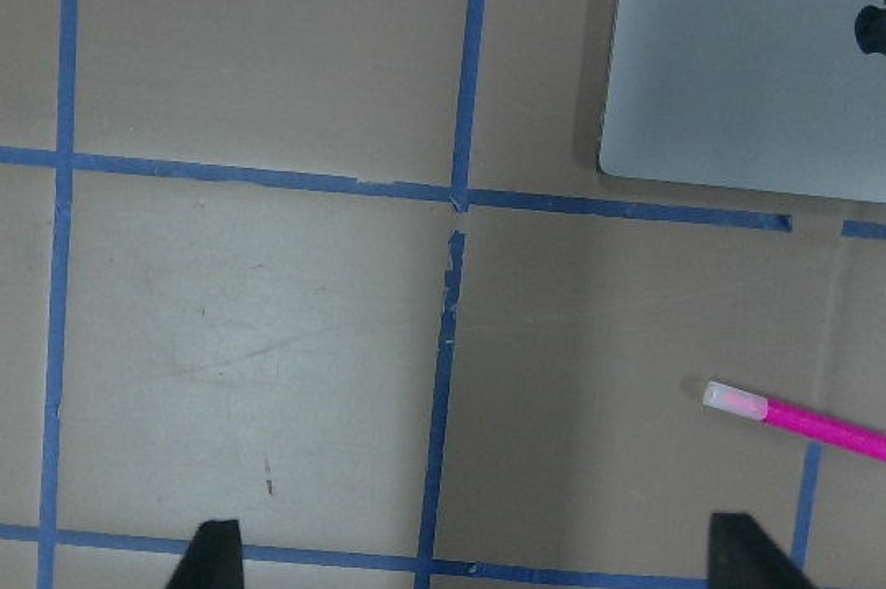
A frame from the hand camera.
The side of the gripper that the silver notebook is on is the right.
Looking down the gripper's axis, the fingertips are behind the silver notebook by 313mm.
